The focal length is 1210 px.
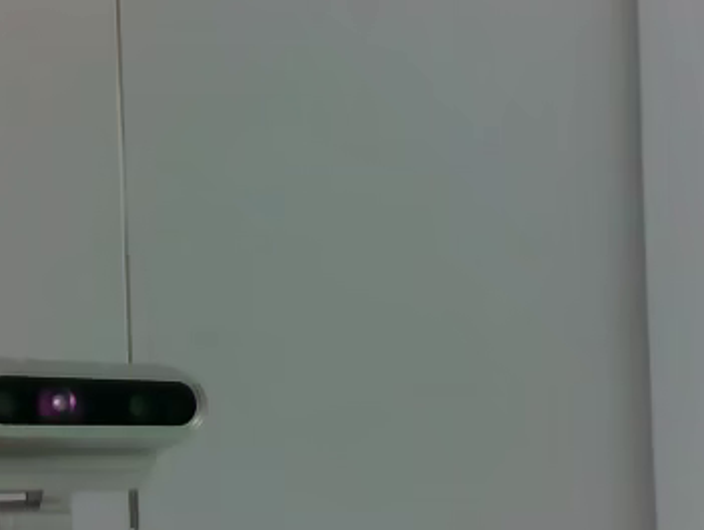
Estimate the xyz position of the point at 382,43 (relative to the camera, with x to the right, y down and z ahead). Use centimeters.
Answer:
(2.0, -14.9, 83.8)

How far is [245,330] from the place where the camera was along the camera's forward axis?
80.2 cm

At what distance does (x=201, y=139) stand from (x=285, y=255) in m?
0.09

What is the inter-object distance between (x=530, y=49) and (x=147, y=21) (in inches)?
10.54

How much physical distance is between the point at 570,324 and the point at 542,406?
6.2cm

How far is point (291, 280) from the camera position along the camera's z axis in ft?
2.67

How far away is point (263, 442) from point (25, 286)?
0.611 ft

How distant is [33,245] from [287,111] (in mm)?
190

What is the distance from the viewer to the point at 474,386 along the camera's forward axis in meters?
0.85

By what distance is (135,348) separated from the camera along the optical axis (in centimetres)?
77.9

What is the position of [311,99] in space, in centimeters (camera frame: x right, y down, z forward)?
(-2.7, -11.0, 82.1)

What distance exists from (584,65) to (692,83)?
84 millimetres

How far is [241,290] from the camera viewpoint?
0.80m

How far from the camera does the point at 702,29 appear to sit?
2.679 feet

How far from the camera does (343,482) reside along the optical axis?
2.689ft

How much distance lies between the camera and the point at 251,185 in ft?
2.64

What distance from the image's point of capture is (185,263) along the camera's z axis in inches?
31.12

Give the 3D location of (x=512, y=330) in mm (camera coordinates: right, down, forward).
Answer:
(113, 46, 860)
